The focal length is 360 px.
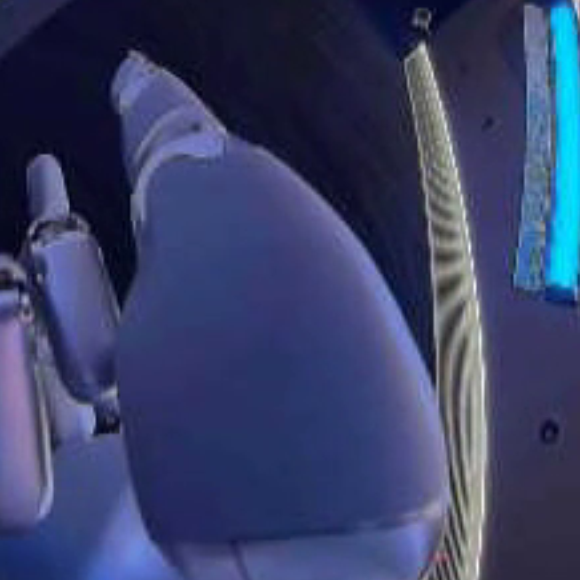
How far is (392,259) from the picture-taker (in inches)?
74.80

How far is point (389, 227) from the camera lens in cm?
197.1

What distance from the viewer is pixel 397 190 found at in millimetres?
2202

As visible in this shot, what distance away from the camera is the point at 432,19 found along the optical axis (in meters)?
2.921

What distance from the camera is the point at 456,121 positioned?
102.98 inches

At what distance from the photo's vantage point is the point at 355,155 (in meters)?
1.838

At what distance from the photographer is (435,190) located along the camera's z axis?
260.1 centimetres

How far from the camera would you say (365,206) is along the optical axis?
1795mm

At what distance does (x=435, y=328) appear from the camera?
7.167 ft

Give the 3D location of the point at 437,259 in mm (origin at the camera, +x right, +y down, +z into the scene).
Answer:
(990, -133, 2392)
